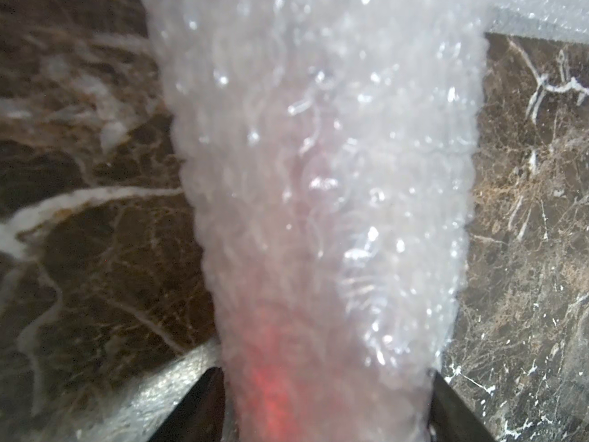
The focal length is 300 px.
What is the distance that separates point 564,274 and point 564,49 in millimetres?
164

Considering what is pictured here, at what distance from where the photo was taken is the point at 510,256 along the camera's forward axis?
0.194 m

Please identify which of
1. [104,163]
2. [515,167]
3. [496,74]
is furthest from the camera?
[515,167]

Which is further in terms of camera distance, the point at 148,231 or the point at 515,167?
the point at 515,167

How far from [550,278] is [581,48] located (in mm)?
162

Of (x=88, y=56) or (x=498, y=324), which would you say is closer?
(x=88, y=56)

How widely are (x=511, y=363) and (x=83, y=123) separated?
285 millimetres

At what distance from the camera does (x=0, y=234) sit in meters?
0.087

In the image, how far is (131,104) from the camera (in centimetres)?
9.4

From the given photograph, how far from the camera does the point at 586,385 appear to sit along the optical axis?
0.291 meters

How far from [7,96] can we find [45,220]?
0.102 ft

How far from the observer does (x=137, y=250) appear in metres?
0.101

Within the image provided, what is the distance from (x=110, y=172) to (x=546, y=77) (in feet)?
0.822

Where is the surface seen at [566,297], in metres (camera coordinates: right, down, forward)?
(0.235, 0.061, 0.242)

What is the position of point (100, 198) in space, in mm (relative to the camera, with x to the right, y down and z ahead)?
(-57, -6, 95)

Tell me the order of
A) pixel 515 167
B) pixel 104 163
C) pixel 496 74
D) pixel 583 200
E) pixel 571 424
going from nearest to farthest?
pixel 104 163
pixel 496 74
pixel 515 167
pixel 583 200
pixel 571 424

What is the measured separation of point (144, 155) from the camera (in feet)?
0.321

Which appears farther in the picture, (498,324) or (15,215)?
(498,324)

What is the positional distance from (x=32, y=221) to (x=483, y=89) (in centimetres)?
20.3

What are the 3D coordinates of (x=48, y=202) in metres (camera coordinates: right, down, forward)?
(-0.068, -0.005, 0.090)

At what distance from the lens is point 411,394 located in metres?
0.076

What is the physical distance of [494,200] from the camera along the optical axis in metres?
0.178

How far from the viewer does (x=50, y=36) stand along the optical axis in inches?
3.34
